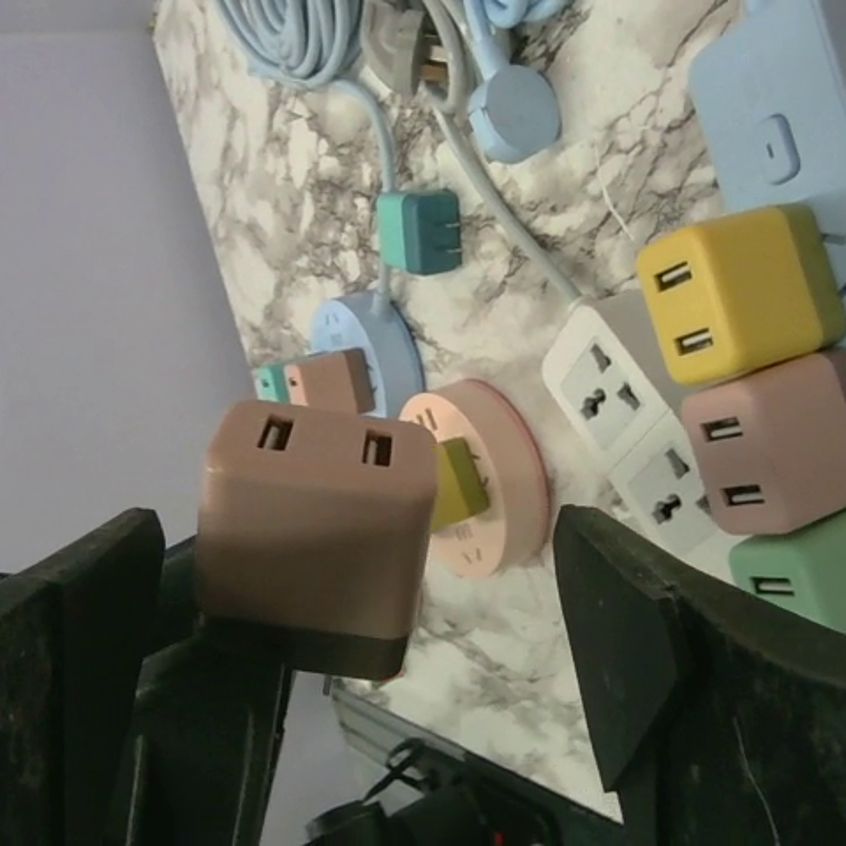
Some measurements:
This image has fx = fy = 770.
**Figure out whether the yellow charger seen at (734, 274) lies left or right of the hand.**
right

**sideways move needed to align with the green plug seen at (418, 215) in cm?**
right: 2.2 cm

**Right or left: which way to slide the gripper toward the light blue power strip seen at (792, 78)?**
right

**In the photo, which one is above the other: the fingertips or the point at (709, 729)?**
the fingertips

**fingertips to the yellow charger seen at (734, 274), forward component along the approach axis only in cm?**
6.9 cm

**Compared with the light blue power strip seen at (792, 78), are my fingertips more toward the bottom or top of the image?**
bottom

